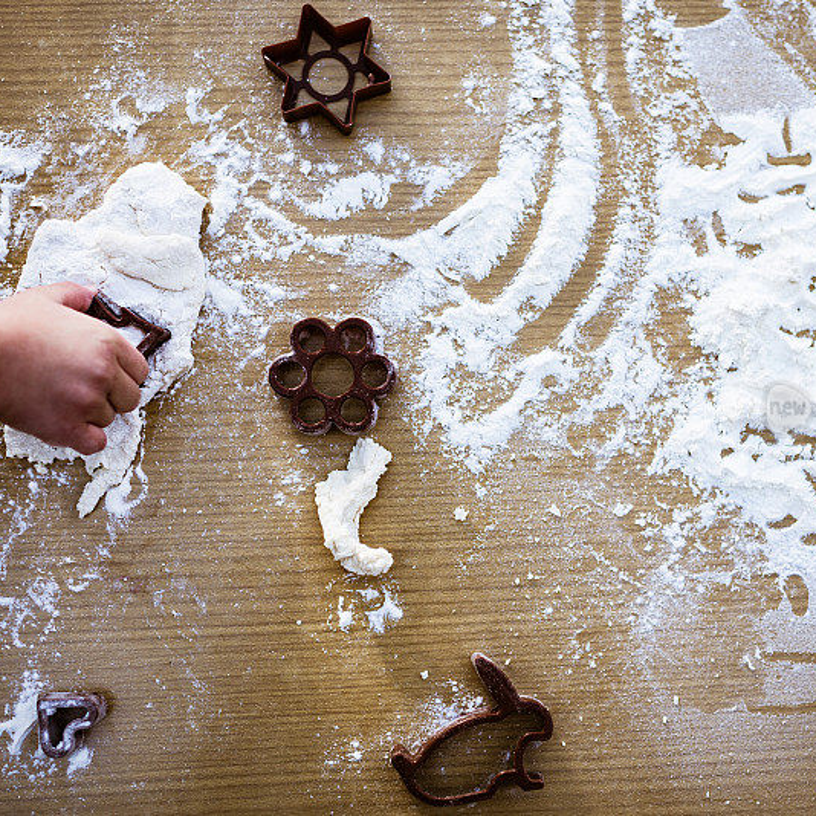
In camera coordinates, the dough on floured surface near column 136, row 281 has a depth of 16.1 in.
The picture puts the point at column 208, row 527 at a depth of 16.1 in.
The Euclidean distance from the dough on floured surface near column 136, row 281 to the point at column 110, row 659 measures 6.4 in.
